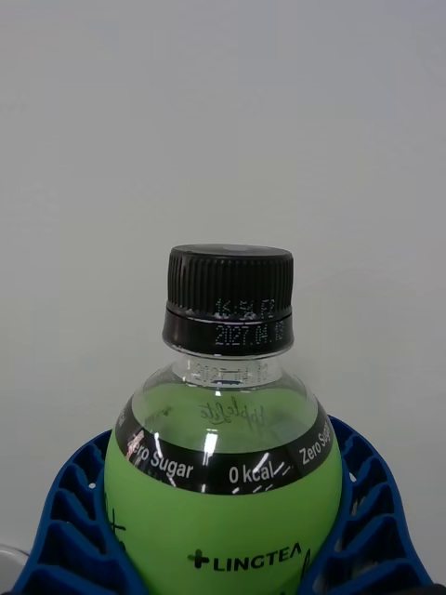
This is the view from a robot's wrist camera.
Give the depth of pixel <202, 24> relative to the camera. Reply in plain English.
It's 230 mm away.
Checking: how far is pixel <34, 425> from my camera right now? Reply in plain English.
It's 250 mm away.
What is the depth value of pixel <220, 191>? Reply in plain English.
Estimated at 232 mm.
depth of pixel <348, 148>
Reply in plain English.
225 mm or so.
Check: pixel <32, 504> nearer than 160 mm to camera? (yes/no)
No.
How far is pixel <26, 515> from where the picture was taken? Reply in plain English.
Close to 258 mm.
